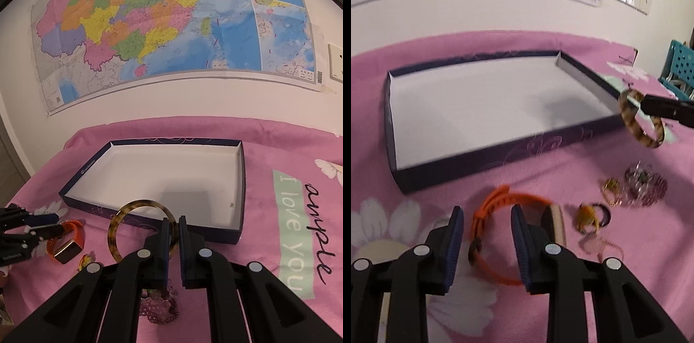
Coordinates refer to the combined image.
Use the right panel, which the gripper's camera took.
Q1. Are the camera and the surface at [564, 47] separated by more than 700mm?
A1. no

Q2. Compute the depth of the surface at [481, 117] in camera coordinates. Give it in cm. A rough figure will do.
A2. 22cm

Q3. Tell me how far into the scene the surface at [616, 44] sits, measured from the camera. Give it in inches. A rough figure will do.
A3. 19in

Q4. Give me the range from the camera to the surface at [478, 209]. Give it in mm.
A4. 153mm

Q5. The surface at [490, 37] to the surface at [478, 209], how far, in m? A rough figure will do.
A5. 0.33m

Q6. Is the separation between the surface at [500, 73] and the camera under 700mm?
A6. yes

